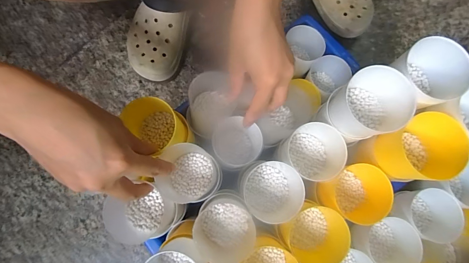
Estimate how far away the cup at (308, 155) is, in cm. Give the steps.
Opposite edges: (293, 132), (341, 170)
True size ≈ 7.5 cm
Size in pixels = √((341 - 293)² + (170 - 132)²) = 61 px
Focal length ≈ 280 px
Distance = focal length × true size / size in pixels = 280 × 7.5 / 61 = 34.4 cm
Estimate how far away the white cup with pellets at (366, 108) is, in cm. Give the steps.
Opposite edges: (326, 104), (416, 104)
True size ≈ 9.1 cm
Size in pixels = 416 - 326 = 90 px
Distance = focal length × true size / size in pixels = 280 × 9.1 / 90 = 28.3 cm
